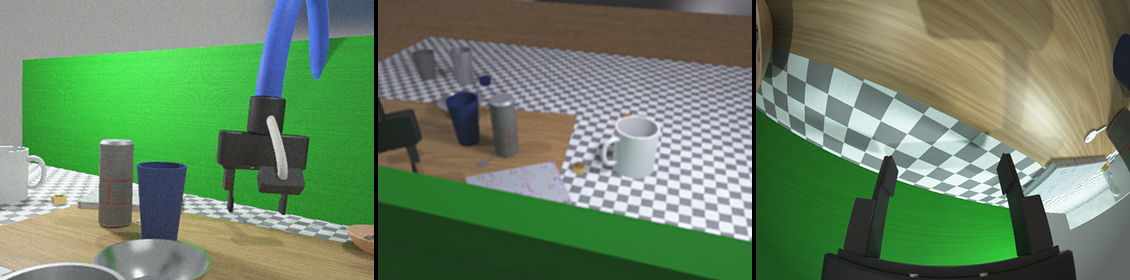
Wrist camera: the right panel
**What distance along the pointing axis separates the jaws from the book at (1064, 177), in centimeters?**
1.1 centimeters.

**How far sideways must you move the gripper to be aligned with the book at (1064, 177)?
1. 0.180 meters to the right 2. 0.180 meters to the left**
1. 0.180 meters to the right

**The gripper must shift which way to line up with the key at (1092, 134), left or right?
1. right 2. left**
1. right

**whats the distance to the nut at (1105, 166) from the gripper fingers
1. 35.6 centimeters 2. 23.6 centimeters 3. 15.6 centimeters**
1. 35.6 centimeters

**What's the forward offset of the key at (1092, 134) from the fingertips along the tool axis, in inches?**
0.6 inches.

